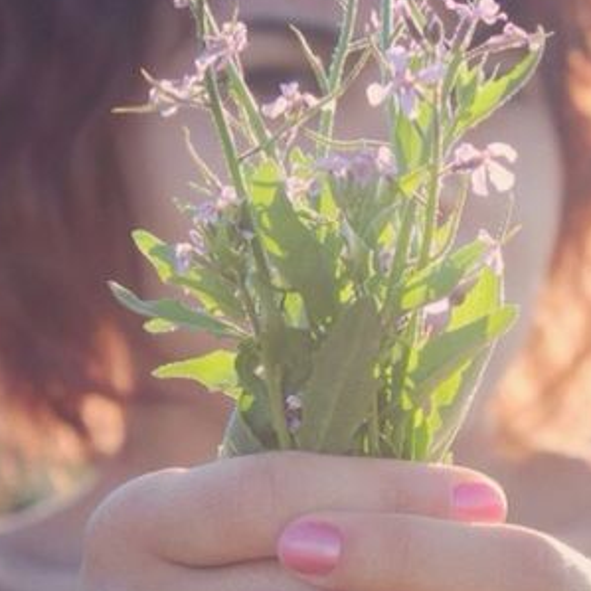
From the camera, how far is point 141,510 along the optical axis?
2.02 feet

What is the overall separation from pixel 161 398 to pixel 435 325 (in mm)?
935

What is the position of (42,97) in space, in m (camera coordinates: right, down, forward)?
(-0.23, -0.18, 1.54)

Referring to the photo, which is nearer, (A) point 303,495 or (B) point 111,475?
(A) point 303,495

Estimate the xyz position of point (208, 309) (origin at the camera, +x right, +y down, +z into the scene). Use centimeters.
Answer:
(-3, 0, 60)

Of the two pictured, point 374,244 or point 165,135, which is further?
point 165,135

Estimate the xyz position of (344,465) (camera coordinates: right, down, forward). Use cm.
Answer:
(2, 6, 58)

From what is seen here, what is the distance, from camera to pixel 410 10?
58 cm

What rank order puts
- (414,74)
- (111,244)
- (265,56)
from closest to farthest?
(414,74) → (265,56) → (111,244)

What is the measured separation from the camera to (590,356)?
1.87m

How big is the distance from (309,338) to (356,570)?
8cm

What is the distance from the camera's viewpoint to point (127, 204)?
1.53m

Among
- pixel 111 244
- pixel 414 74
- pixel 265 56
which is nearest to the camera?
pixel 414 74

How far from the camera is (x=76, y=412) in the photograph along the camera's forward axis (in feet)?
5.60

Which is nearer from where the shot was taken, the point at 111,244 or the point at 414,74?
the point at 414,74

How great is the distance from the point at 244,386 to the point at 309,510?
0.05 meters

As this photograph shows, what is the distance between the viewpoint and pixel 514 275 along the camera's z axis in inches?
53.8

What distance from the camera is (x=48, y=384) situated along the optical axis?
1684mm

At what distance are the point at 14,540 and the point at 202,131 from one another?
61cm

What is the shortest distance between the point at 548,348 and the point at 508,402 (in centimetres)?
8

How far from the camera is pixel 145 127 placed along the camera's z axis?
1421mm

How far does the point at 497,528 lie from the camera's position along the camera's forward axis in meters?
0.58

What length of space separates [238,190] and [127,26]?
0.93 metres
